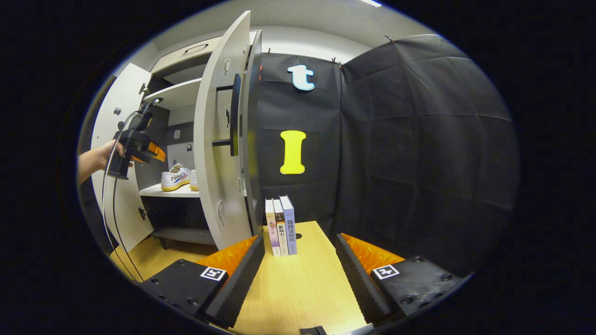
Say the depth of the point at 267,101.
0.829 metres.
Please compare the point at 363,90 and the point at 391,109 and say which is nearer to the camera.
The point at 391,109.
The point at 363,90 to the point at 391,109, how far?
0.276 metres.
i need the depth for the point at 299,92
0.884 metres.
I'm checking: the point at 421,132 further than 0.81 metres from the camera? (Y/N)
N.
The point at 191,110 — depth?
0.558 metres.
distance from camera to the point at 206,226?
0.482 metres.
